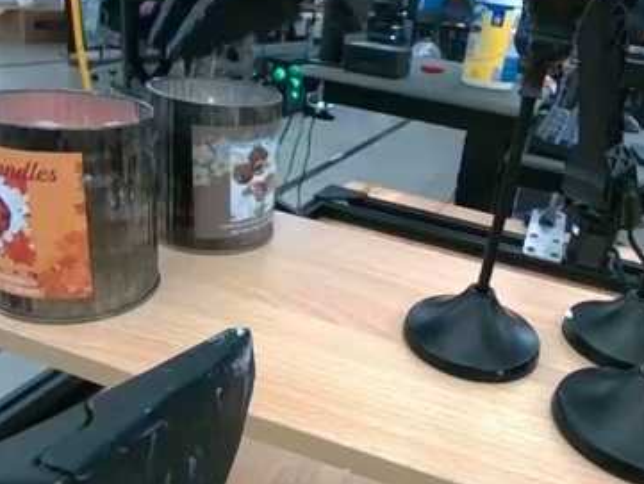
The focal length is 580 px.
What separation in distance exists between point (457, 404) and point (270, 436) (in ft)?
0.253

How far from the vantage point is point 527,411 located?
0.771 feet

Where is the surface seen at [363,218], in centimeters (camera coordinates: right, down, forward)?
(6.0, -3.2, 80.8)

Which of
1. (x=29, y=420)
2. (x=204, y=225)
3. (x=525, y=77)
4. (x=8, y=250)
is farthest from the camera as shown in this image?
(x=29, y=420)

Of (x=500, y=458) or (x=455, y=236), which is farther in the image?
(x=455, y=236)

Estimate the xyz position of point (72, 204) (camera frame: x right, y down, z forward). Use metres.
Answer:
(-0.100, -0.015, 0.250)

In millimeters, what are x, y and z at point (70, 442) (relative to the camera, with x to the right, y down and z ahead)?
(-28, 22, 69)

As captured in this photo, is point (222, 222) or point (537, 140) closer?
point (222, 222)

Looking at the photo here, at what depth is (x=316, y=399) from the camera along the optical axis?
0.234m

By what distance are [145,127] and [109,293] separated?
7.6 cm

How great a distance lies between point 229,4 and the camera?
1.143 feet

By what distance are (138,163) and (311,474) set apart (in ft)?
0.781

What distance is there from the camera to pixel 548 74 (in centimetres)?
22.4

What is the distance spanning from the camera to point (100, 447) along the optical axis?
68mm

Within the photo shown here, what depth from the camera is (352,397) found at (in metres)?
0.237

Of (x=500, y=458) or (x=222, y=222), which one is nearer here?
(x=500, y=458)

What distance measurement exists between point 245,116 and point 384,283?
12.0 cm

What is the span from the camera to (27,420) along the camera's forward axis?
41.5cm

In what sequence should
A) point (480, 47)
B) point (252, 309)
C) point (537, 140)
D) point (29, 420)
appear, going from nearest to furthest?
1. point (252, 309)
2. point (29, 420)
3. point (537, 140)
4. point (480, 47)

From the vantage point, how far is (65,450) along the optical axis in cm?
6.7

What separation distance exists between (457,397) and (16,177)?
0.198 meters

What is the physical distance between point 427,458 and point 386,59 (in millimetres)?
1065

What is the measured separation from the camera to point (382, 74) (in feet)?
3.885
